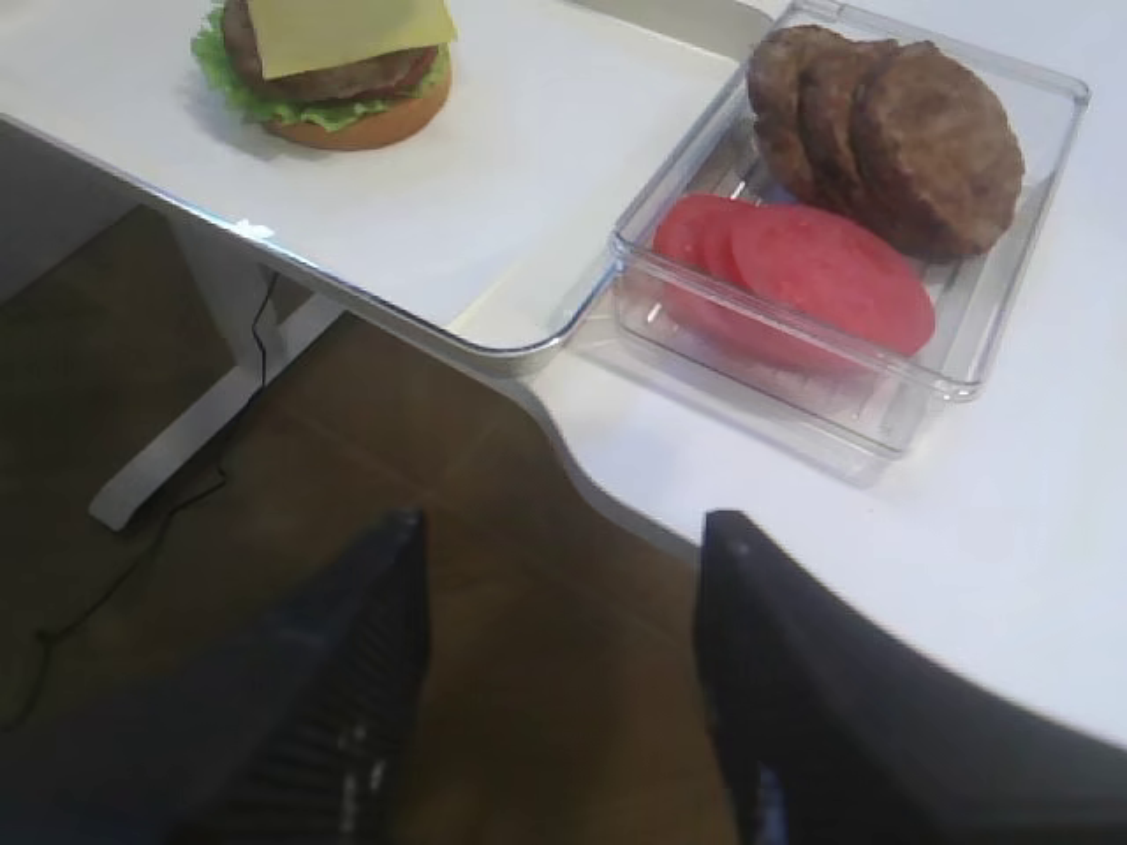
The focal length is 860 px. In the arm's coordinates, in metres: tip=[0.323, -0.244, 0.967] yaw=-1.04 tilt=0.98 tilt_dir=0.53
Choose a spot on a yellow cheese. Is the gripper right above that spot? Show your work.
Yellow cheese: at (303, 34)
Spot straight below the gripper: (563, 784)
Offset right in the image ≈ -0.110 m
Offset up in the image ≈ 0.286 m
Image right, in the arm's axes = (cos(yaw), sin(yaw)) = (cos(-1.04), sin(-1.04)) = (0.506, -0.862)
Image up, in the arm's axes = (-sin(yaw), cos(yaw)) = (0.862, 0.506)
Move = offset right × image right + offset up × image up = -0.110 × (0.506, -0.862) + 0.286 × (0.862, 0.506) = (0.191, 0.240) m
Target = tip + move = (0.323, -0.244) + (0.191, 0.240) = (0.514, -0.004) m
Distance to move = √(0.191² + 0.240²) = 0.307 m
Lined up (within 0.02 m)? 0.307 ≥ 0.02, so no
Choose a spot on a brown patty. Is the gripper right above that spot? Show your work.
Brown patty: at (937, 150)
Spot straight below the gripper: (563, 784)
Offset right in the image ≈ 0.153 m
Offset up in the image ≈ 0.233 m
Image right, in the arm's axes = (cos(yaw), sin(yaw)) = (cos(-1.04), sin(-1.04)) = (0.506, -0.862)
Image up, in the arm's axes = (-sin(yaw), cos(yaw)) = (0.862, 0.506)
Move = offset right × image right + offset up × image up = 0.153 × (0.506, -0.862) + 0.233 × (0.862, 0.506) = (0.278, -0.014) m
Target = tip + move = (0.323, -0.244) + (0.278, -0.014) = (0.601, -0.258) m
Distance to move = √(0.278² + (-0.014)²) = 0.278 m
Lined up (within 0.02 m)? 0.278 ≥ 0.02, so no
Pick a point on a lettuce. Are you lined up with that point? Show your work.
Lettuce: at (208, 48)
Spot straight below the gripper: (563, 784)
Offset right in the image ≈ -0.157 m
Offset up in the image ≈ 0.296 m
Image right, in the arm's axes = (cos(yaw), sin(yaw)) = (cos(-1.04), sin(-1.04)) = (0.506, -0.862)
Image up, in the arm's axes = (-sin(yaw), cos(yaw)) = (0.862, 0.506)
Move = offset right × image right + offset up × image up = -0.157 × (0.506, -0.862) + 0.296 × (0.862, 0.506) = (0.176, 0.285) m
Target = tip + move = (0.323, -0.244) + (0.176, 0.285) = (0.499, 0.041) m
Distance to move = √(0.176² + 0.285²) = 0.335 m
Lined up (within 0.02 m)? 0.335 ≥ 0.02, so no
